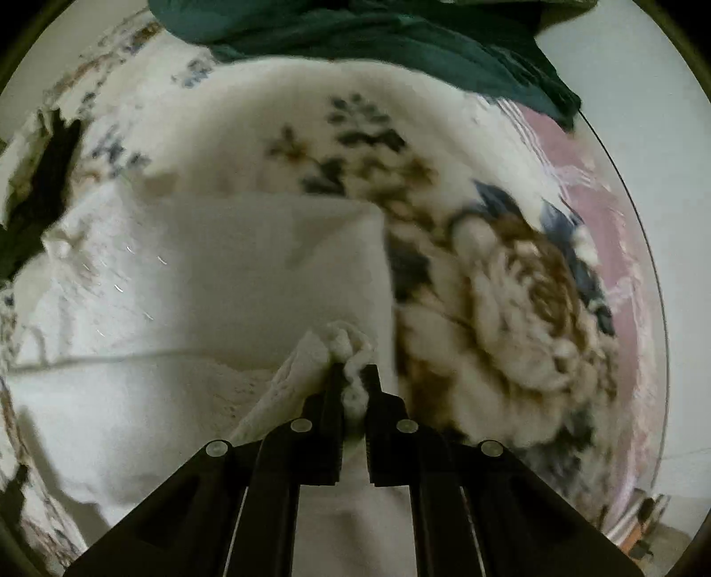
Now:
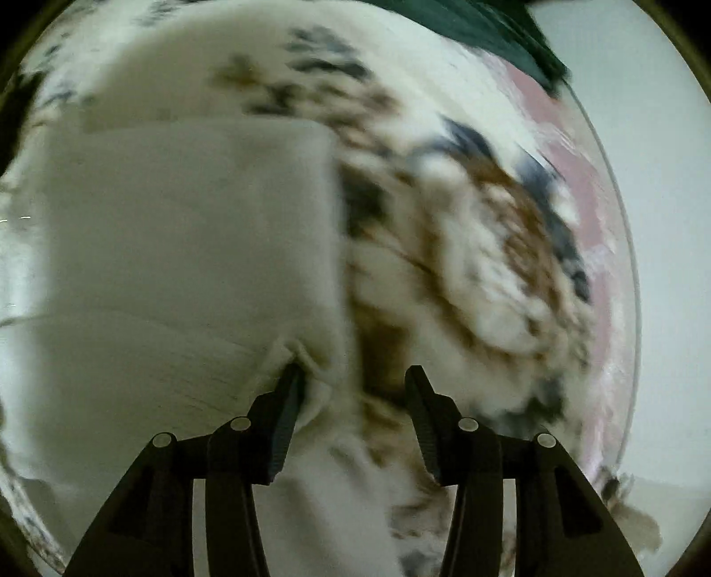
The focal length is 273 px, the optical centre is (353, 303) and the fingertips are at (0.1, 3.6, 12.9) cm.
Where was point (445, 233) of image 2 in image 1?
[481, 292]
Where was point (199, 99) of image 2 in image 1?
[253, 171]
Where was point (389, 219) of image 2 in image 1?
[433, 284]
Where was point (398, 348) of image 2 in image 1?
[444, 393]
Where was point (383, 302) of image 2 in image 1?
[430, 355]
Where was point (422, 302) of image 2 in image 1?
[464, 354]
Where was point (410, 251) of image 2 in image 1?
[452, 311]
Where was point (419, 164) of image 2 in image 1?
[456, 231]
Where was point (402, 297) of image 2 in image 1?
[446, 350]
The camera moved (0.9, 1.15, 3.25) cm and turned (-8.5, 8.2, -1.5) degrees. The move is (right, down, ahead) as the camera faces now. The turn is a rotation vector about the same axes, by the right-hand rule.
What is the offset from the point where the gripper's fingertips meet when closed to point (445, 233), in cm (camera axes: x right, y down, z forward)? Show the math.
Match in image 1: (481, 292)
Lens distortion: too large to triangulate
Depth ≈ 17.5 cm
Right of the camera ≈ 6.3 cm
Down from the camera ≈ -4.8 cm
From the fingertips = (right, down, depth) − fingertips = (6.3, -4.8, 17.5) − (0.1, 3.6, 12.9) = (6.2, -8.4, 4.6) cm
Would the fingertips close on that exact spot? no
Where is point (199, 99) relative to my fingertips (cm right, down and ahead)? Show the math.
Match in image 1: (253, 171)
Lens distortion: too large to triangulate
Depth ≈ 13.5 cm
Right of the camera ≈ -11.5 cm
Down from the camera ≈ -15.2 cm
From the fingertips = (right, down, depth) − fingertips = (-11.5, -15.2, 13.5) − (0.1, 3.6, 12.9) = (-11.6, -18.8, 0.6) cm
Would the fingertips close on that exact spot? no
